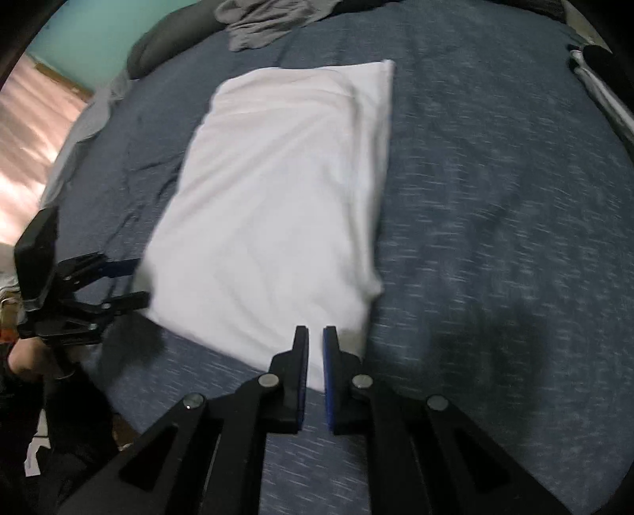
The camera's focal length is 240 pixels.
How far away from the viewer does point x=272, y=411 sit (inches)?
About 3 inches.
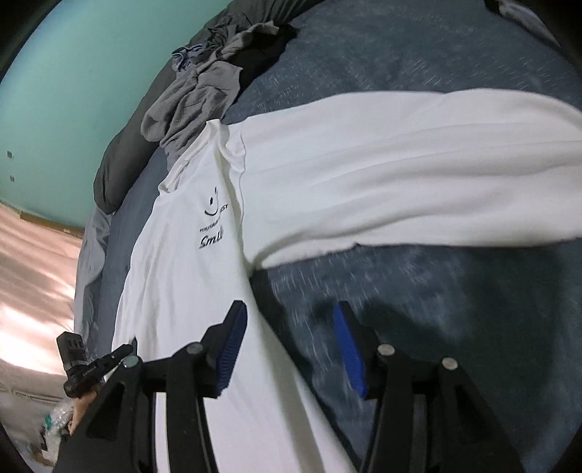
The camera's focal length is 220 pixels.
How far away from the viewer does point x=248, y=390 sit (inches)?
About 6 inches.
